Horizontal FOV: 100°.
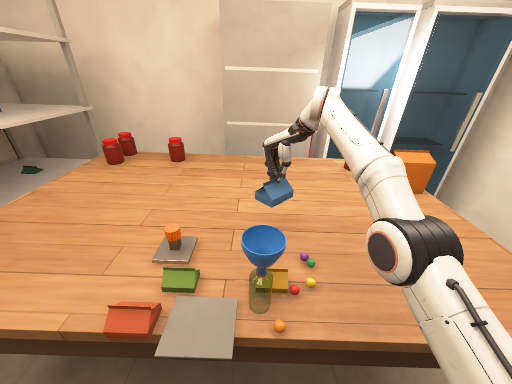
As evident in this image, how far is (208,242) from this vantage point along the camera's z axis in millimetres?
926

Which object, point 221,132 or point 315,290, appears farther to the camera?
point 221,132

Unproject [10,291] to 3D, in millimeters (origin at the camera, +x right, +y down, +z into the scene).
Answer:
(-800, 324, 698)

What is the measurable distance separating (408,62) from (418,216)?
7.685 ft

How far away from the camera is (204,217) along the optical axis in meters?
1.083

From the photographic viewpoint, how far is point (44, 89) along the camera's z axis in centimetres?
236.2

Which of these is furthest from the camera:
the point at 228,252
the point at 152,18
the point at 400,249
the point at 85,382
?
the point at 152,18

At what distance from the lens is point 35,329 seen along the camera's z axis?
1.969 ft

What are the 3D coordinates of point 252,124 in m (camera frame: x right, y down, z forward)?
(-0.035, -0.683, 2.167)

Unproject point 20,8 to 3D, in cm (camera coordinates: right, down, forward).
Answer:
(-222.4, -173.3, 202.4)

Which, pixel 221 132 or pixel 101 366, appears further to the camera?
pixel 221 132

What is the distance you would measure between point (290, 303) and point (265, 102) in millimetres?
1838

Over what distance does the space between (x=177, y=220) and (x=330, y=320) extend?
77.5 cm

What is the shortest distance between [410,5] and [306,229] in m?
2.012

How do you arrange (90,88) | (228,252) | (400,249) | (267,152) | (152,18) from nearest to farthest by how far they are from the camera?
(400,249) < (267,152) < (228,252) < (152,18) < (90,88)

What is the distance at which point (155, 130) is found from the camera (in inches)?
100.82

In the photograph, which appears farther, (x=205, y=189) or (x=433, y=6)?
(x=433, y=6)

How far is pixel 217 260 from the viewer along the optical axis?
2.754 feet

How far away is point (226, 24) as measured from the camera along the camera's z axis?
69.98 inches

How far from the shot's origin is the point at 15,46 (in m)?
2.172

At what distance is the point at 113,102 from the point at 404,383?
136.12 inches

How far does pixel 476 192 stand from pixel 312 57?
2396 millimetres

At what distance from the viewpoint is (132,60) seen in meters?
2.215
